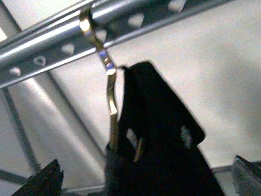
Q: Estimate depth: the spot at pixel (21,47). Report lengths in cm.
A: About 31.4 cm.
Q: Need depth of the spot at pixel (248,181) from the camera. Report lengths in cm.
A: About 8.7 cm.
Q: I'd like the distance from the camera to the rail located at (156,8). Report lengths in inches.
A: About 10.7 in.
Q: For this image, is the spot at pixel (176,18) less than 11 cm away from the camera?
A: Nope.
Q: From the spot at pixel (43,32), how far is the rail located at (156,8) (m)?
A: About 0.150 m.
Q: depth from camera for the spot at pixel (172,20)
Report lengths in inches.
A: About 11.0 in.
